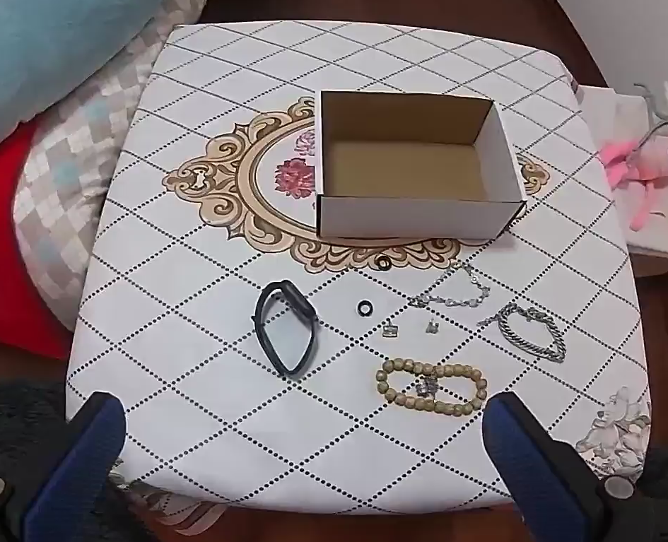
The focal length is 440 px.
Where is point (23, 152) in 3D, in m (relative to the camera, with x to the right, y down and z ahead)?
(-0.331, -0.129, 0.367)

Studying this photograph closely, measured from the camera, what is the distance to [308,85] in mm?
472

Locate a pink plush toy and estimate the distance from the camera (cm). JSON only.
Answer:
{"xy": [659, 157], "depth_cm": 71.2}

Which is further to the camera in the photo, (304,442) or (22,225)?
(22,225)

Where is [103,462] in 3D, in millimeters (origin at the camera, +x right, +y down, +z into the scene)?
(-57, 48, 90)

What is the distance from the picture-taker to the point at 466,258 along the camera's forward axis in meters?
0.396

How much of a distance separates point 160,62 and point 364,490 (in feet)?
1.772

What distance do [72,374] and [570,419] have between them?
457 millimetres

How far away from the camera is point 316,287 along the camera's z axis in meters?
0.378

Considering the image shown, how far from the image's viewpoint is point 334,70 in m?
0.484

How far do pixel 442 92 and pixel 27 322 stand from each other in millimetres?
588

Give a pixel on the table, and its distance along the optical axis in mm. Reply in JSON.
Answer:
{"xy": [228, 185], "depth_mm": 414}

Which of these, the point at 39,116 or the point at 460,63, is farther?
the point at 460,63

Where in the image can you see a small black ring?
(364, 309)

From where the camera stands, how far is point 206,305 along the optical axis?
367 mm

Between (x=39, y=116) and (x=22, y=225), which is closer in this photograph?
(x=22, y=225)

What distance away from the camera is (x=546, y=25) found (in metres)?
1.275

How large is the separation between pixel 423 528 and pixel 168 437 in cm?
57.8

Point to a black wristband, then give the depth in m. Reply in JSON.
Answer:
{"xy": [286, 326], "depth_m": 0.364}

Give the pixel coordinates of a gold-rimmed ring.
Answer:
(394,256)

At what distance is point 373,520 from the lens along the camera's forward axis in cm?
68.5

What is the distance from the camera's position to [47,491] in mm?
64

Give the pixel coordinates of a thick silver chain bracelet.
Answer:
(532,331)
